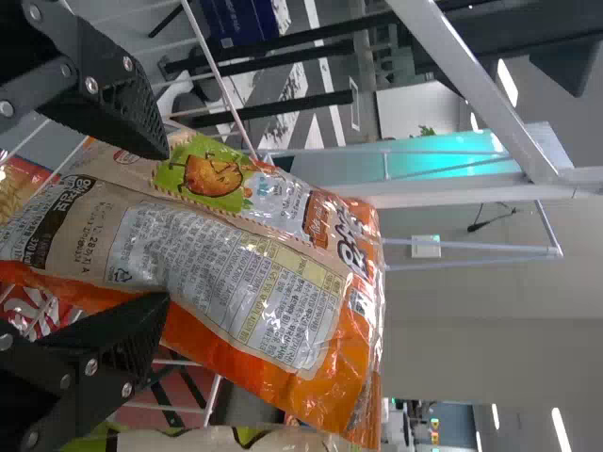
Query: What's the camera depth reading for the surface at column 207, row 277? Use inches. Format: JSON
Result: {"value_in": 6}
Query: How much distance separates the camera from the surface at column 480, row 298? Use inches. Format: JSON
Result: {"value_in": 52}
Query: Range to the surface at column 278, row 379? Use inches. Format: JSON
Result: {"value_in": 6}
